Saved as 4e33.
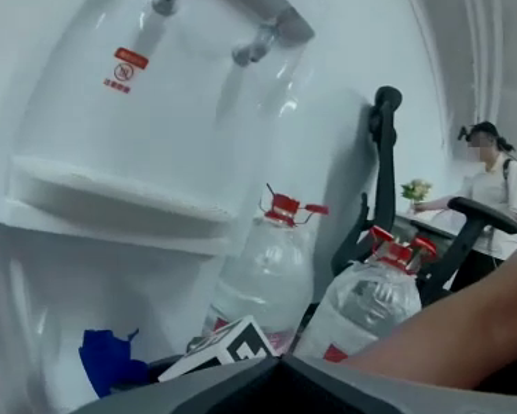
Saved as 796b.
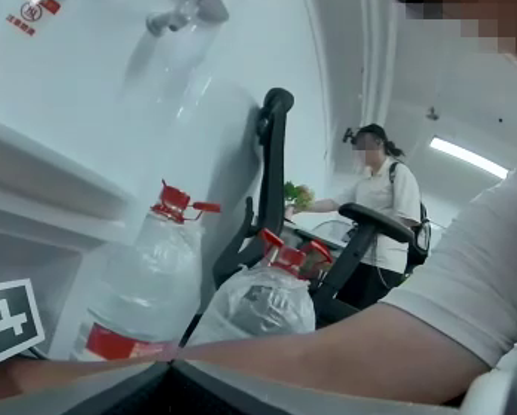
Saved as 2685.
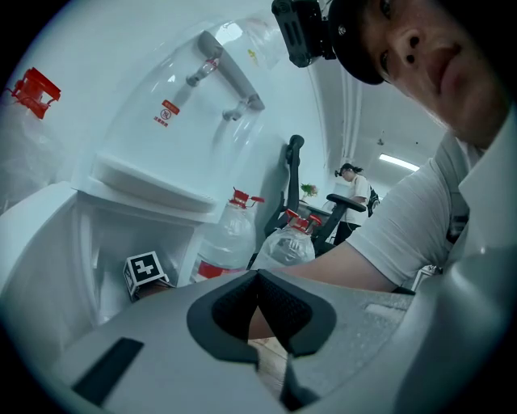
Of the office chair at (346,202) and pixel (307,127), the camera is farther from pixel (307,127).
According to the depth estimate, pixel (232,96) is 0.233 metres from the camera.
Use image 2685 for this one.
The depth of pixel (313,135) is 1.514 metres.
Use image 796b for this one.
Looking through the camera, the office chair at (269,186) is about 0.803 metres away.
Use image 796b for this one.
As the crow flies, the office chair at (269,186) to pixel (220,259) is 0.315 metres.
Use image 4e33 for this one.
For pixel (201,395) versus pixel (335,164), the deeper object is pixel (335,164).
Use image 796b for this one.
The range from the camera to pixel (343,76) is 2.661 metres.
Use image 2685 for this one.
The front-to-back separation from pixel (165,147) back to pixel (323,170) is 2.403 metres.
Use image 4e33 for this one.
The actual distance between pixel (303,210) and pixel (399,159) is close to 1.116 metres.
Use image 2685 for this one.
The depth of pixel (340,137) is 2.344 metres.
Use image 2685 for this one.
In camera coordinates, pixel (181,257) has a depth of 0.284 metres.
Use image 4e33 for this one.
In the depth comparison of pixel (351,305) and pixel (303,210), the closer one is pixel (351,305).
